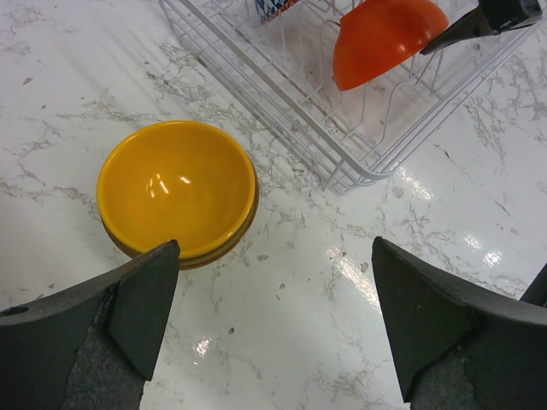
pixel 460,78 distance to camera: 0.422 metres
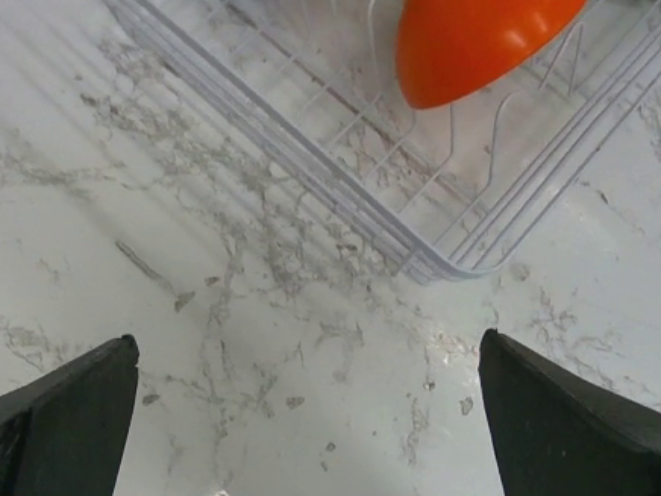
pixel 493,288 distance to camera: 0.380 metres
